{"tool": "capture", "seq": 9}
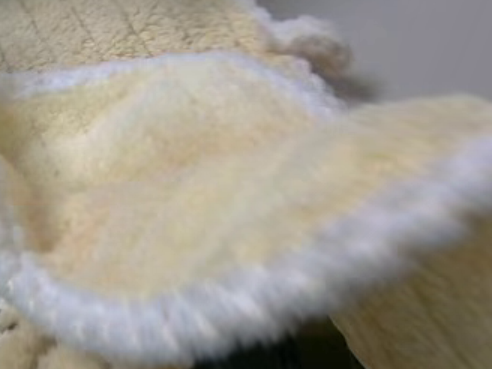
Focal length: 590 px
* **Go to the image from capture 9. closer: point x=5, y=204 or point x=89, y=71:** Point x=5, y=204
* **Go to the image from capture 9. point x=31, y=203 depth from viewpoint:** 5 inches
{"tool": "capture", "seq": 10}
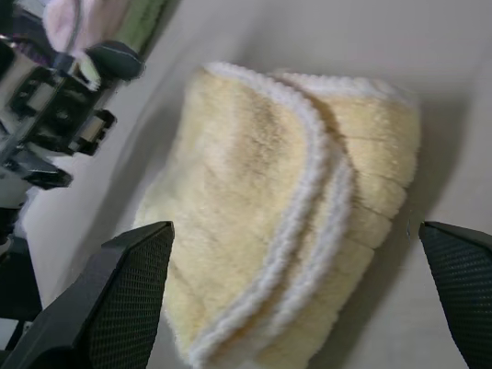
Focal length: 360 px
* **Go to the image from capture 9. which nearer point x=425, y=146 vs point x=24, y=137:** Point x=425, y=146
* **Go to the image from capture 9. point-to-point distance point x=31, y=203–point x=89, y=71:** 2 inches
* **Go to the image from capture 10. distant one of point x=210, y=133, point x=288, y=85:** Point x=210, y=133
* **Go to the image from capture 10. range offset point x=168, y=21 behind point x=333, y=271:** 11 inches
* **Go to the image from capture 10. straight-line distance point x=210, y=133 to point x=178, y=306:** 4 inches
